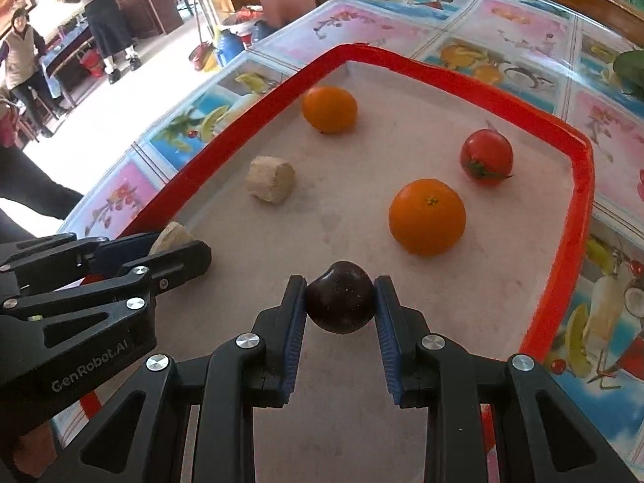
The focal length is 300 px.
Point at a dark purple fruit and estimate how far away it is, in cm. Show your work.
Position in the image: (339, 300)
Edge pixels: (315, 323), (368, 277)
Size in pixels = √((368 - 315)² + (323 - 277)²) = 70 px
Physical size ≈ 2.7 cm
Depth = focal length · physical size / size in pixels = 300 · 2.7 / 70 = 11.6 cm
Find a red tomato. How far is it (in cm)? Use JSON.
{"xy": [487, 151], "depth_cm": 14.1}
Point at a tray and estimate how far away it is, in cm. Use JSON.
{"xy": [339, 450], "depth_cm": 9.8}
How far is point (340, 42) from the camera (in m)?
0.268
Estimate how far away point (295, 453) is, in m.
0.099
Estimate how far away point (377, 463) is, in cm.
9.3
